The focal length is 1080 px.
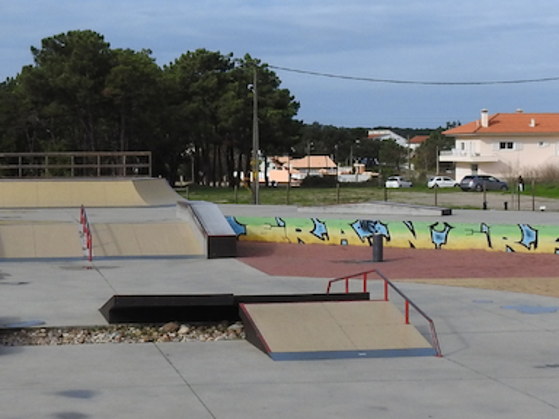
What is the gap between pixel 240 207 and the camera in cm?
5068

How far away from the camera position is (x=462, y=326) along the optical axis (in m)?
18.6

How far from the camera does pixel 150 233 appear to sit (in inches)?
1242

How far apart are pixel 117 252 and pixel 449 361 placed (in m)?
15.9

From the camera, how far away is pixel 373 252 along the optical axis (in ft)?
93.5

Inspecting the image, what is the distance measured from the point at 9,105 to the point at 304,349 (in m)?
59.3

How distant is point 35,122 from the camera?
72677mm

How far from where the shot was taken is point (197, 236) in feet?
103

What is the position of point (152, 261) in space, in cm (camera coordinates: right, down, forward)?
(-348, 140, 2929)

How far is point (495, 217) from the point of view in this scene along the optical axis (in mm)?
44809

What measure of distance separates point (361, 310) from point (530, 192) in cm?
6242

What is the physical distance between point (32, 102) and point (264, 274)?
47724mm

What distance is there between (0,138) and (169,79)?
13.7 metres

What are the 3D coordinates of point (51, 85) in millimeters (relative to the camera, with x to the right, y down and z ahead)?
(-14834, -8128, 69238)

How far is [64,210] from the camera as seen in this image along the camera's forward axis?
1401 inches

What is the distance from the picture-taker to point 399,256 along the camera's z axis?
31.2 metres

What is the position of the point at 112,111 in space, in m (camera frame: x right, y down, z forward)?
(-11.24, -6.63, 72.14)
